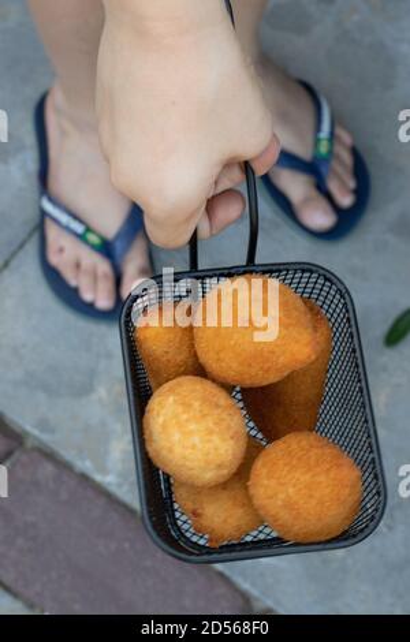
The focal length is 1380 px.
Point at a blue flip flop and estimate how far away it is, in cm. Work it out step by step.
Location: (78, 231)
Edges: (37, 105), (108, 318)
Span in the image = √((108 − 37)² + (318 − 105)²) = 225 px
True span ≈ 18.9 cm
Depth = focal length × true span / span in the image = 1380 × 18.9 / 225 = 115.9 cm
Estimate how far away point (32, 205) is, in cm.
119.6
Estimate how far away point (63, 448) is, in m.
1.118
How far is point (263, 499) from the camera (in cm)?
76.5
